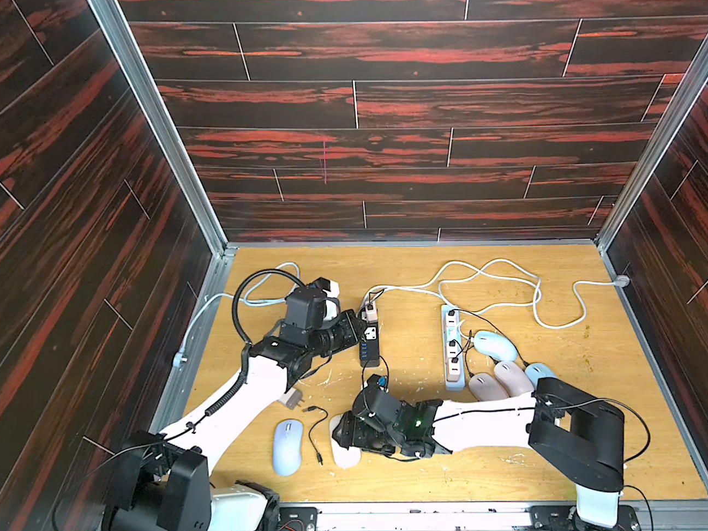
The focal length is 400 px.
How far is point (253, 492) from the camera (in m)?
0.630
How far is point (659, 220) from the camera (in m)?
1.010
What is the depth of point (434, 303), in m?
1.089
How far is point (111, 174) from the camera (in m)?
0.794
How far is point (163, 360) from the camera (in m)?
0.980
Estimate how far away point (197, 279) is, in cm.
114.7
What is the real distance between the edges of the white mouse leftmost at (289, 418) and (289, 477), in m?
0.115
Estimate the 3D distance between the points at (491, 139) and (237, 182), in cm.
67.0
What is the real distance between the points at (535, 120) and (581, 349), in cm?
56.7
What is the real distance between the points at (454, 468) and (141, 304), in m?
0.773
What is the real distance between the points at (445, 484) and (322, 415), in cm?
30.0
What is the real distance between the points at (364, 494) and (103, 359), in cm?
56.9
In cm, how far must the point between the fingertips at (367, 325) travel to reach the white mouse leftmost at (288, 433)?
27.9
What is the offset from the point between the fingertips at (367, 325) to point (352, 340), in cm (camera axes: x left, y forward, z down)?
2.2, -10.5, 1.6
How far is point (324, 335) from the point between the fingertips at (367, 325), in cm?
15.2
